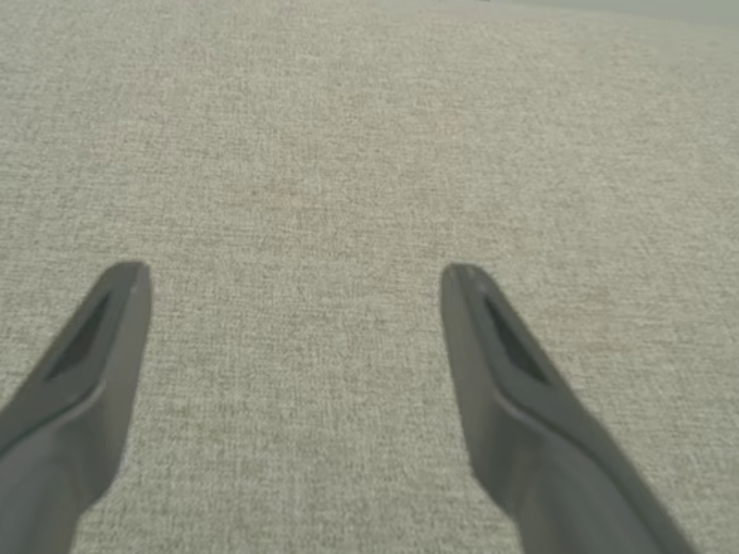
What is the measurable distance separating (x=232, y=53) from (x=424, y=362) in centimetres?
17.4

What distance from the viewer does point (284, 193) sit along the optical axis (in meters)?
0.239

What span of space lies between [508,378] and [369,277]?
133 mm

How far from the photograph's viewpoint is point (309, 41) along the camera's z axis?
32.6cm

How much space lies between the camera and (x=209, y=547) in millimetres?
156

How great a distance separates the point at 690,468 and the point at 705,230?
0.099 meters

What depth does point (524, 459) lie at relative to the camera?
83 mm

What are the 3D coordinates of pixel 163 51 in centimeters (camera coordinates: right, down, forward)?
(-8.7, -9.7, 29.8)

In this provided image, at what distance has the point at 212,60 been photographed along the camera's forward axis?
0.297 m

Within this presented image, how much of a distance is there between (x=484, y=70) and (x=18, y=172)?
202 mm

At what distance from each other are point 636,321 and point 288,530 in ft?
0.396

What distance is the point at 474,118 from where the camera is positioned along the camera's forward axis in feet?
0.955

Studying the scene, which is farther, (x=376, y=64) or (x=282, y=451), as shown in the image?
(x=376, y=64)

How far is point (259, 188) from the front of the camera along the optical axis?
239mm

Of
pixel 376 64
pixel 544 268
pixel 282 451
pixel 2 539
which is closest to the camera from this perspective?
pixel 2 539

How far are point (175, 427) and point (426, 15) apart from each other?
0.275m

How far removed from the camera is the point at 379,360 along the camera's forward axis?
197mm

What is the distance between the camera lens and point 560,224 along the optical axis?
9.86 inches

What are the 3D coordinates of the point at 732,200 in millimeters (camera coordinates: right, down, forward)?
(129, -28, 277)

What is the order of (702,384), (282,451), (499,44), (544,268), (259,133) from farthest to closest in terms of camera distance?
(499,44) → (259,133) → (544,268) → (702,384) → (282,451)

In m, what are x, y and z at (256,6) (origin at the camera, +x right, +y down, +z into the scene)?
(-0.056, -0.135, 0.352)

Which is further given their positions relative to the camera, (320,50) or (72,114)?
(320,50)

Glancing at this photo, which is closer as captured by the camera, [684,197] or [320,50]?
[684,197]
